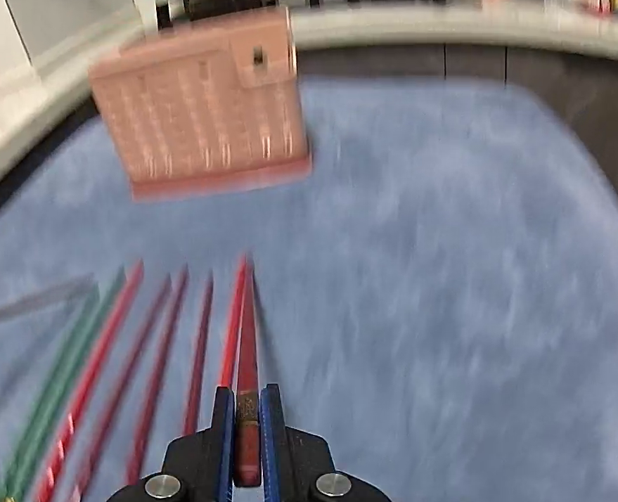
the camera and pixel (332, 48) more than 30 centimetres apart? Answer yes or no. yes
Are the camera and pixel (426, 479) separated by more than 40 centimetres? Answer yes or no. no
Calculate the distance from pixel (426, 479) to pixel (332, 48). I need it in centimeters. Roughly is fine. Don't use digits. seventy-one centimetres
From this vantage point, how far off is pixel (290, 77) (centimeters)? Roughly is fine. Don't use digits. thirty-five centimetres
